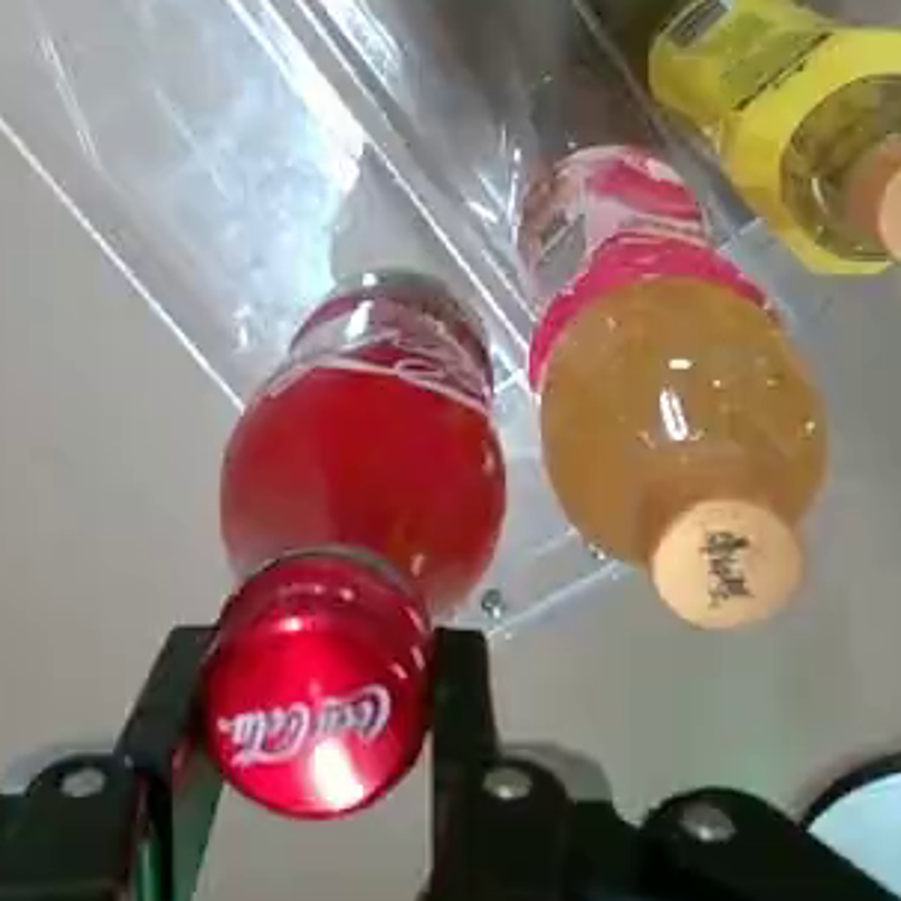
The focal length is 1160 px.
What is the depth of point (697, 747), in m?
0.60
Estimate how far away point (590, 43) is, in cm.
47.1
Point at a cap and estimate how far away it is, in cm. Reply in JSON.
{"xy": [316, 676], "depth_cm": 13.3}
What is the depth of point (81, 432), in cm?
55.4
